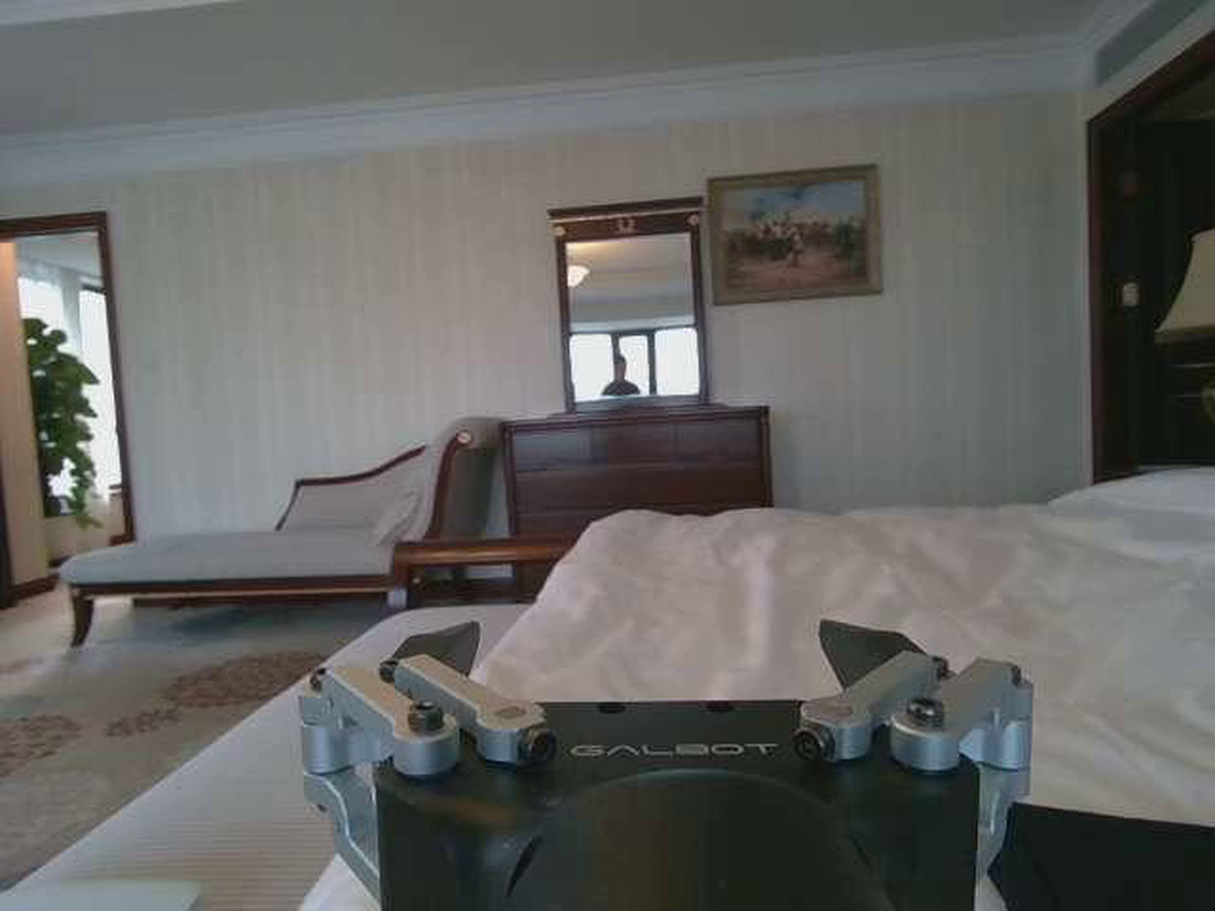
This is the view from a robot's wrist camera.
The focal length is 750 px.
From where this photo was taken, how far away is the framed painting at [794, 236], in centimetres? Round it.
Its depth is about 360 centimetres.
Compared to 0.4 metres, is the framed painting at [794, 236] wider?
Yep
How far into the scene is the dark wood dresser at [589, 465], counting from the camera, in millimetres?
Roughly 3270 millimetres.
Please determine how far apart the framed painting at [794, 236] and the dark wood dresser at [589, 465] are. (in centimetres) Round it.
Straight line: 151 centimetres.
